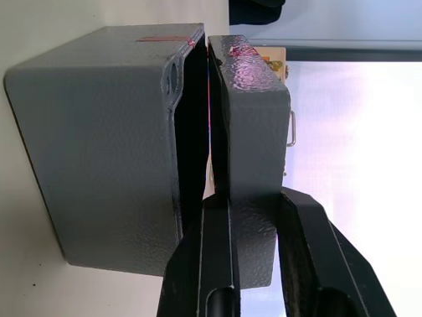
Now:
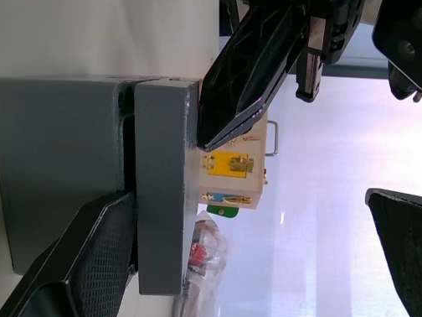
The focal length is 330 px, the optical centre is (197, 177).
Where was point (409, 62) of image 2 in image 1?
out of view
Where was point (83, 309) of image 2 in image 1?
on the gripper
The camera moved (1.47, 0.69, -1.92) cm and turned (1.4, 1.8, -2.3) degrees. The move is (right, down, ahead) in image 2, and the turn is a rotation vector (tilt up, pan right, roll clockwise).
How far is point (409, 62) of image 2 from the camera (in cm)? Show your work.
Same point in image 1: out of view, so can't triangulate
Estimated depth ≈ 13.8 cm
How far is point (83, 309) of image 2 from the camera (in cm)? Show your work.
Same point in image 1: it moves with the camera, so can't triangulate
Estimated depth ≈ 6.4 cm
